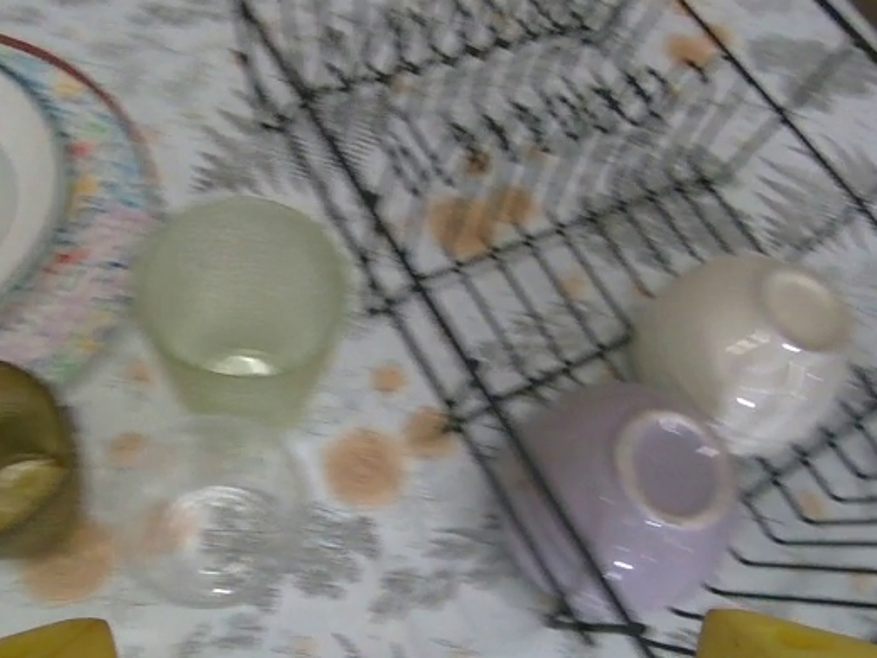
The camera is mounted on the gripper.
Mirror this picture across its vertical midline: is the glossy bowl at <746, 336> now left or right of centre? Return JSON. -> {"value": "left"}
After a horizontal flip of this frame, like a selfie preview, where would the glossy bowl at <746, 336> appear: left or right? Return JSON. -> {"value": "left"}
